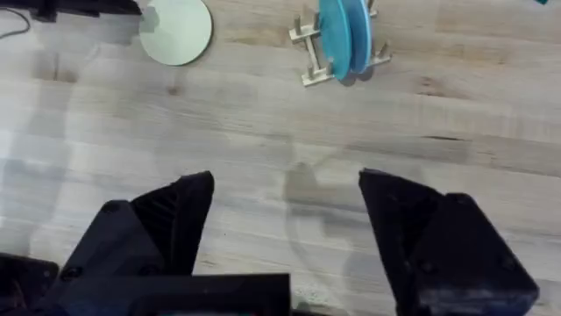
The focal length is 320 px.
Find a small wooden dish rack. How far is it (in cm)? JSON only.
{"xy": [311, 54], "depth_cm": 46.6}
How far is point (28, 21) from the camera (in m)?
0.522
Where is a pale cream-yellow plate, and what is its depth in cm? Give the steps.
Location: (176, 31)
Edges: (139, 33), (212, 33)
Size in pixels = 212 − 139 = 73 px
True size ≈ 11.6 cm
Depth = focal length × true size ÷ size in pixels = 320 × 11.6 ÷ 73 = 50.8 cm
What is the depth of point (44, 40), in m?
0.518
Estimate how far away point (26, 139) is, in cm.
51.8
